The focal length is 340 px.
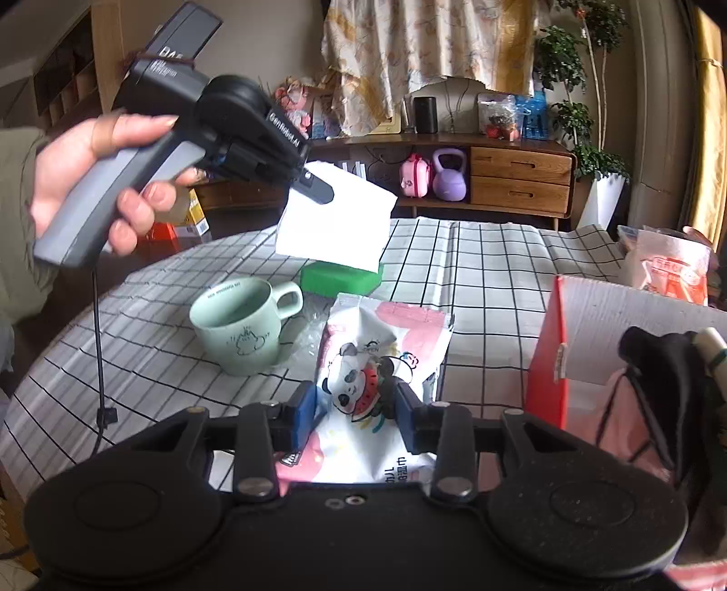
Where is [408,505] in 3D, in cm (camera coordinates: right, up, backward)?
(0.9, -3.5, -5.3)

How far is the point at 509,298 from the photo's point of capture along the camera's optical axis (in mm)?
387

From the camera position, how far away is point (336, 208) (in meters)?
0.275

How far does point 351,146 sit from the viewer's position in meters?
1.612

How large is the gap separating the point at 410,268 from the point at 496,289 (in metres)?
0.125

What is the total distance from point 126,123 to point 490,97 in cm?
184.7

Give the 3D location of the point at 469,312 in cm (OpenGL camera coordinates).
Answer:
(12.9, -0.2, -37.7)

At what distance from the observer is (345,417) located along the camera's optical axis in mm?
136

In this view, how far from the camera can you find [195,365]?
35.6 cm

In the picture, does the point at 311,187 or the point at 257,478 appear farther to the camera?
the point at 311,187

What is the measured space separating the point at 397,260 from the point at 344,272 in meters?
0.154

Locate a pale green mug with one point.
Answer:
[241, 332]

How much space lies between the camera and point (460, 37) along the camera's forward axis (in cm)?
120.9

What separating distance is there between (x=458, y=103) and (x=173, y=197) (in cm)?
187.1

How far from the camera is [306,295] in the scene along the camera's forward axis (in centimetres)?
40.0

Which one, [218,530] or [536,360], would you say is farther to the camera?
[536,360]

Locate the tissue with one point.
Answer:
(336, 218)

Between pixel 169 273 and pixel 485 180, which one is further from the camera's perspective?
pixel 485 180

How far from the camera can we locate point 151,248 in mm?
2064
